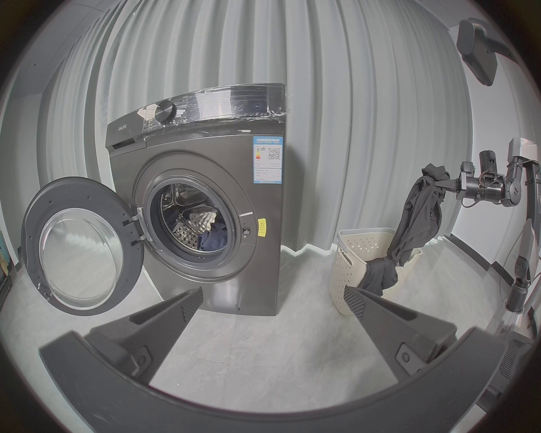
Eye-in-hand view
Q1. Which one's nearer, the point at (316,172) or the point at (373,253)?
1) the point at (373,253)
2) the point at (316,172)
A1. 1

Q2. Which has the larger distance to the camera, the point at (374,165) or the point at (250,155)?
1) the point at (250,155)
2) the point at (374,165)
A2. 2

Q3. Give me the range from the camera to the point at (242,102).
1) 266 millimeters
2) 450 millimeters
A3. 1

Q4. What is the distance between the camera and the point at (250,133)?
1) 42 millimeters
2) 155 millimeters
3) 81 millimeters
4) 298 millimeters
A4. 4

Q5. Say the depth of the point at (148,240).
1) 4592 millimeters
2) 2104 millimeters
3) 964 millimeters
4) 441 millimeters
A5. 4

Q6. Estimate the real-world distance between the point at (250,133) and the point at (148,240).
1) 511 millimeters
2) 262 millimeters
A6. 1

